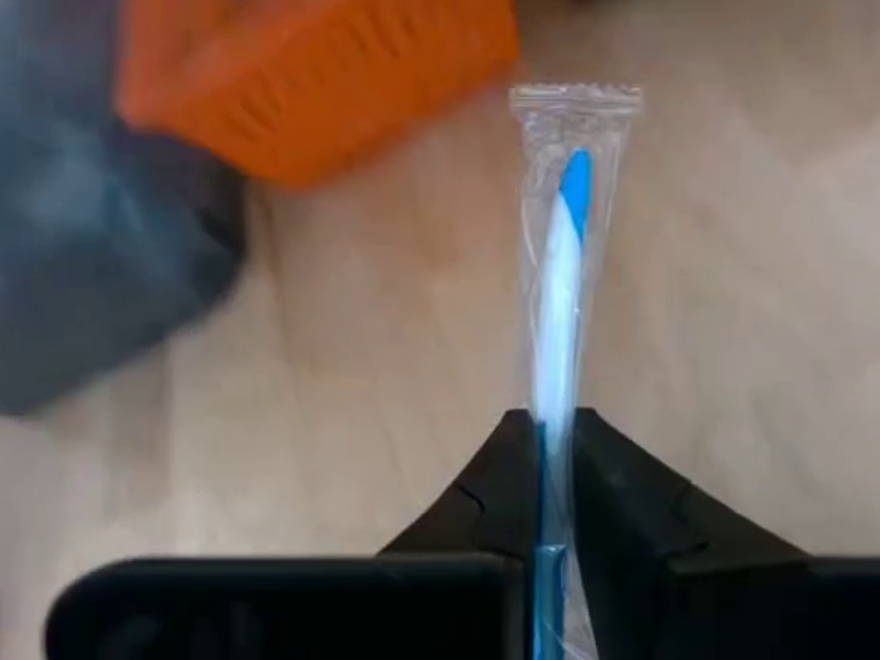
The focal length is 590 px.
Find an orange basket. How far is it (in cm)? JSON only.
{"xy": [288, 81], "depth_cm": 15.6}
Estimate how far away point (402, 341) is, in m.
0.162
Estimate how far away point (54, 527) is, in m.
0.186
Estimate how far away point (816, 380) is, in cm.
11.8
